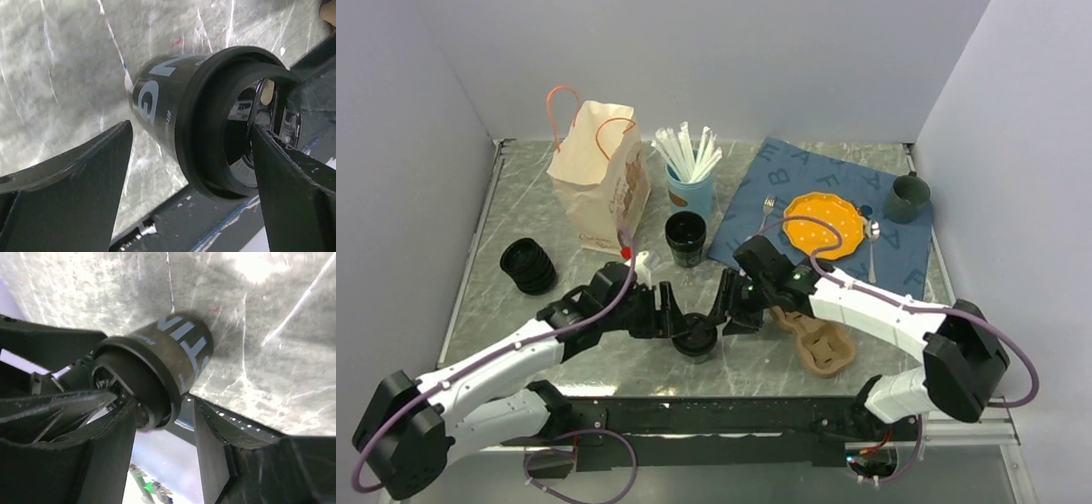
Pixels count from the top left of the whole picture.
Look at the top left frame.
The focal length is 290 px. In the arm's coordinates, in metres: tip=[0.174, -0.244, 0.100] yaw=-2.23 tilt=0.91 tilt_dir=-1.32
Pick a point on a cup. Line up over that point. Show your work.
Cup: pixel (162, 104)
Where the gripper would land: (191, 129)
Error right in the picture ≈ -0.006 m
Error up in the picture ≈ 0.009 m
Picture right, in the arm's axes = (cos(yaw), sin(yaw)) = (cos(-2.23), sin(-2.23)) = (-0.612, -0.790)
Picture up, in the arm's axes = (-sin(yaw), cos(yaw)) = (0.790, -0.612)
Move = error right × picture right + error up × picture up = -0.006 × (-0.612, -0.790) + 0.009 × (0.790, -0.612) = (0.011, -0.001) m
New position = tip + move = (0.174, -0.244) + (0.011, -0.001) = (0.185, -0.245) m
Distance to move = √(0.011² + (-0.001)²) = 0.011 m
Lined up before the move (within 0.02 m)? 0.011 < 0.02, so yes
